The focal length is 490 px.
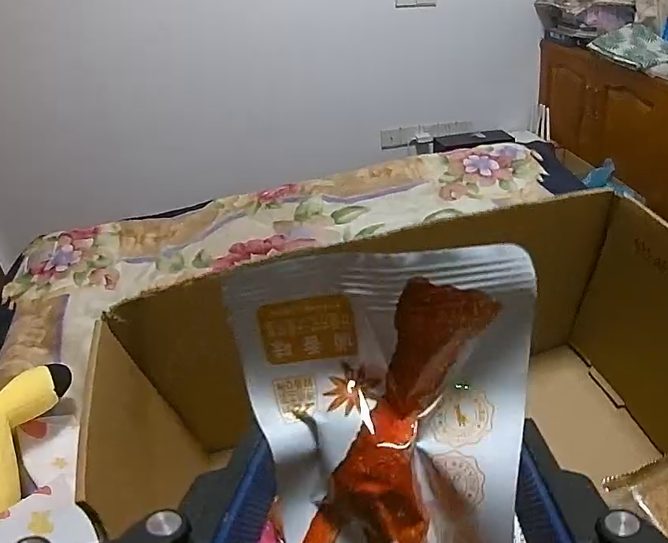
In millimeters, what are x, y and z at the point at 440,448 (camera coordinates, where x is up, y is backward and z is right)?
(-36, -92, 21)

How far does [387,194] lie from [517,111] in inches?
45.74

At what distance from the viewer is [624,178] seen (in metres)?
1.449

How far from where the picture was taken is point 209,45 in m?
1.511

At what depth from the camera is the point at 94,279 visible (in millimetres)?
908

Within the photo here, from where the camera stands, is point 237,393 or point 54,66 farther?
point 54,66

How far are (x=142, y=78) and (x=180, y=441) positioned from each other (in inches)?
63.23

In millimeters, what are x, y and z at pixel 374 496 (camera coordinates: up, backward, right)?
(-46, -92, 8)

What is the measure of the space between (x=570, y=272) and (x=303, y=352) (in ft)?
0.728

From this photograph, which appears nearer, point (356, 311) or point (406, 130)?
point (356, 311)

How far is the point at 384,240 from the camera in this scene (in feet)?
0.741

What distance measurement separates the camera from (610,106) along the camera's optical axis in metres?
1.421

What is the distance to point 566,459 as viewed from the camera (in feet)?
0.758

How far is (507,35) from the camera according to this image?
66.51 inches

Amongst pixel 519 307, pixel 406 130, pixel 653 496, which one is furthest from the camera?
pixel 406 130

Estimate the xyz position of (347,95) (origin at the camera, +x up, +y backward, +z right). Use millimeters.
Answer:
(656, -1730, 39)

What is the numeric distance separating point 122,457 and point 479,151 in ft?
3.913

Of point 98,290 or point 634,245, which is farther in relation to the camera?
point 98,290

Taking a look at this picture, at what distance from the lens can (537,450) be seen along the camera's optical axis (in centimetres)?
8.7

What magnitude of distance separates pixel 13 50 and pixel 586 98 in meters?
2.085

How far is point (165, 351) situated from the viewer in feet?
0.735

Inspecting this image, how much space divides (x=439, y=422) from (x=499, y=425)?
0.012 meters

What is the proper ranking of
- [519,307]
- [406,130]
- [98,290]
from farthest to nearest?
[406,130]
[98,290]
[519,307]
